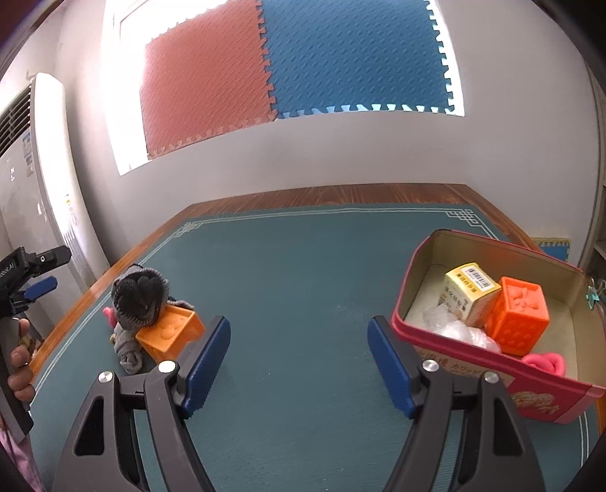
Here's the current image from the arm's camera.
[request] Need the closer of the teal mat located at (303, 265) and the point at (225, 214) to the camera.
[reply] the teal mat located at (303, 265)
[request] Need the closer of the point at (441, 285) and the point at (148, 195) to the camera.
[reply] the point at (441, 285)
[request] Need the closer of the point at (345, 391) and the point at (242, 148) to the camera.
[reply] the point at (345, 391)
[request] Need the closer of the point at (194, 432) and the point at (268, 355) to the camera.
[reply] the point at (194, 432)
